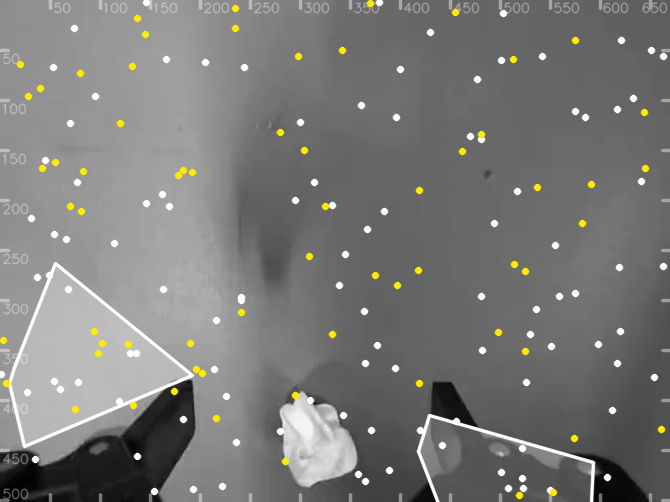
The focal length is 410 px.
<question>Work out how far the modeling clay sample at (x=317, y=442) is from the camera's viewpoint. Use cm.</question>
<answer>Roughly 20.7 cm</answer>
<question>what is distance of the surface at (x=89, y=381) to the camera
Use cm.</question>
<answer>Roughly 21.1 cm</answer>
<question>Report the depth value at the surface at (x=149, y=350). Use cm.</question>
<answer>Roughly 20.8 cm</answer>
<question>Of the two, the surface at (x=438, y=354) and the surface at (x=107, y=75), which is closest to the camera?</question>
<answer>The surface at (x=107, y=75)</answer>
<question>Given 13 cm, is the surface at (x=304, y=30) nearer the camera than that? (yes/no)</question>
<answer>No</answer>
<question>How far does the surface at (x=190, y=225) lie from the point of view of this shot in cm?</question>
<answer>Roughly 19.1 cm</answer>
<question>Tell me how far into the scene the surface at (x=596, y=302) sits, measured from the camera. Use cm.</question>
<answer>Roughly 20.0 cm</answer>
